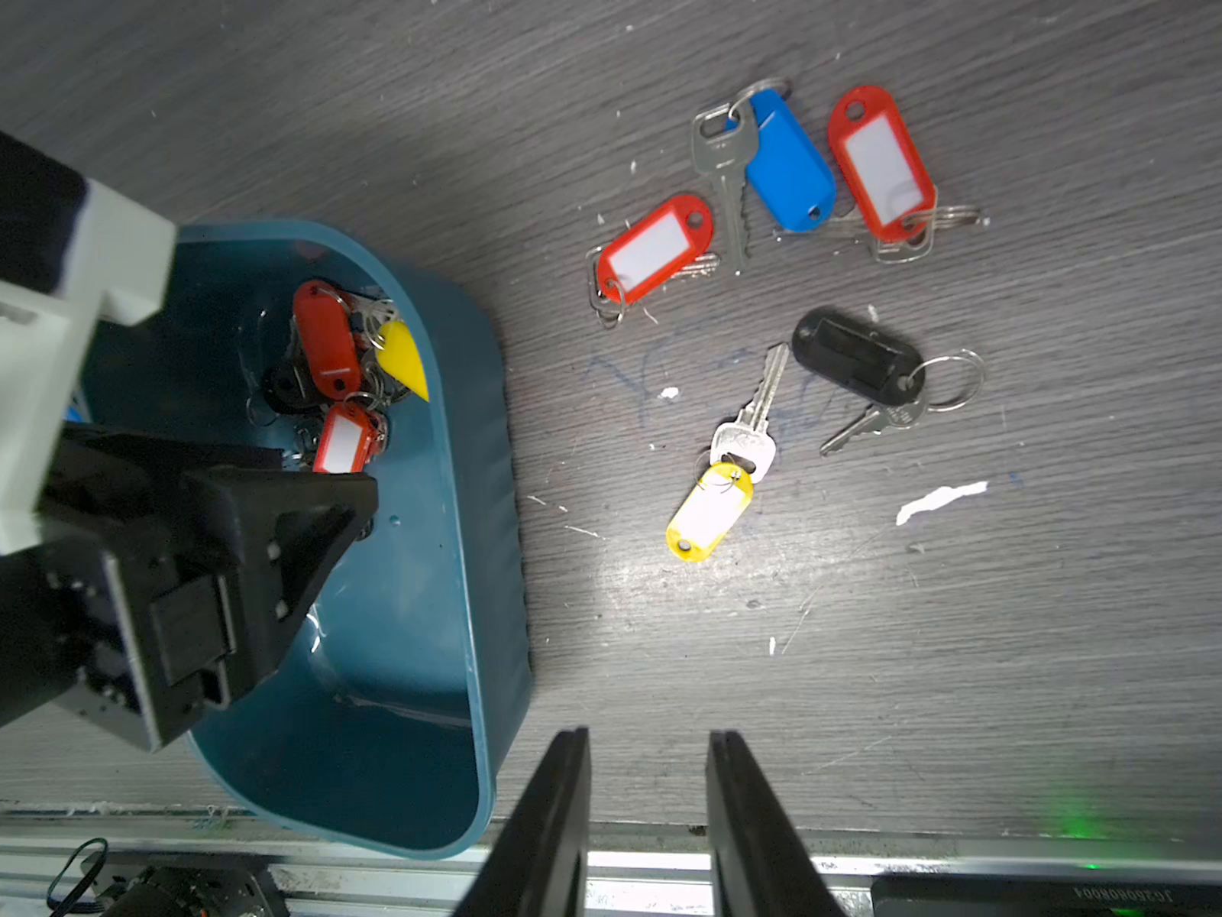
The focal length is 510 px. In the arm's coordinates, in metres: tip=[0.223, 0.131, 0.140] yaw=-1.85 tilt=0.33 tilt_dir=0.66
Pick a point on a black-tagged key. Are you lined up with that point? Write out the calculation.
Black-tagged key: at (860, 358)
Where the gripper would land: (749, 508)
Offset right in the picture ≈ 0.038 m
Offset up in the picture ≈ 0.059 m
Picture right, in the arm's axes = (cos(yaw), sin(yaw)) = (cos(-1.85), sin(-1.85)) = (-0.276, -0.961)
Picture up, in the arm's axes = (-sin(yaw), cos(yaw)) = (0.961, -0.276)
Move = offset right · picture right + offset up · picture up = 0.038 · (-0.276, -0.961) + 0.059 · (0.961, -0.276) = (0.046, -0.053) m
New position = tip + move = (0.223, 0.131) + (0.046, -0.053) = (0.269, 0.078) m
Length of the move = √(0.046² + (-0.053)²) = 0.070 m
Lined up (within 0.02 m)? 0.070 ≥ 0.02, so no
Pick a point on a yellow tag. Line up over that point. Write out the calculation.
Yellow tag: at (717, 501)
Where the gripper would land: (749, 508)
Offset right in the picture ≈ -0.013 m
Offset up in the picture ≈ 0.002 m
Picture right, in the arm's axes = (cos(yaw), sin(yaw)) = (cos(-1.85), sin(-1.85)) = (-0.276, -0.961)
Picture up, in the arm's axes = (-sin(yaw), cos(yaw)) = (0.961, -0.276)
Move = offset right · picture right + offset up · picture up = -0.013 · (-0.276, -0.961) + 0.002 · (0.961, -0.276) = (0.006, 0.012) m
New position = tip + move = (0.223, 0.131) + (0.006, 0.012) = (0.229, 0.143) m
Length of the move = √(0.006² + 0.012²) = 0.013 m
Lined up already (within 0.02 m)? 0.013 < 0.02, so yes
